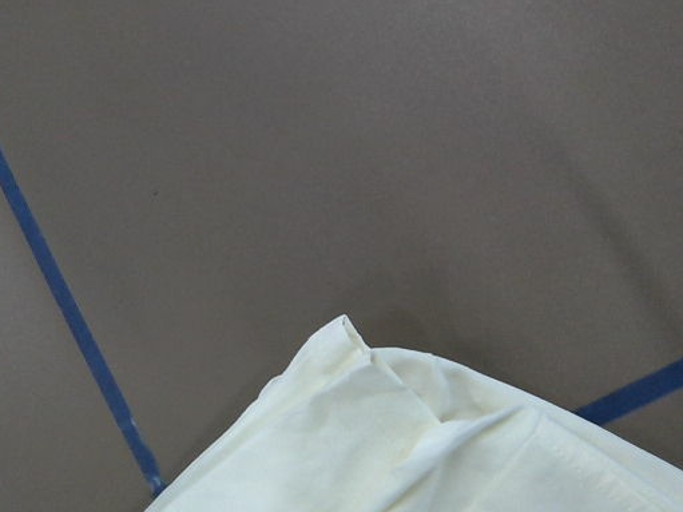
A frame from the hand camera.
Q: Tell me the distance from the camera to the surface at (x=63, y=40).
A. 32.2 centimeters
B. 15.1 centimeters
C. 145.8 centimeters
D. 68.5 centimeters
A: A
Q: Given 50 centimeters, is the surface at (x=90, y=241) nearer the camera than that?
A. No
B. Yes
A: B
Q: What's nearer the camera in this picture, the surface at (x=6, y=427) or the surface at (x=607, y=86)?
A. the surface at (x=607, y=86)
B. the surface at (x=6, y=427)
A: A
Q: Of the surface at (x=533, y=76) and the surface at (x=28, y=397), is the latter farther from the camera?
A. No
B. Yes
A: B
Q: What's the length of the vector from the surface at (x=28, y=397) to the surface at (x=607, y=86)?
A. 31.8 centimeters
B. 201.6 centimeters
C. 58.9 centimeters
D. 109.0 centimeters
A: A
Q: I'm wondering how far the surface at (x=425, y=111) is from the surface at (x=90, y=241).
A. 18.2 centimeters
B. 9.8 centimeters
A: A
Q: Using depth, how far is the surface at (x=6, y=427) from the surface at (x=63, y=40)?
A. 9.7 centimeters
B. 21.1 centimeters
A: B
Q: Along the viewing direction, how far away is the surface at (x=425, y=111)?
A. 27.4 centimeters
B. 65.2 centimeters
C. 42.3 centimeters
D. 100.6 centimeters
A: A
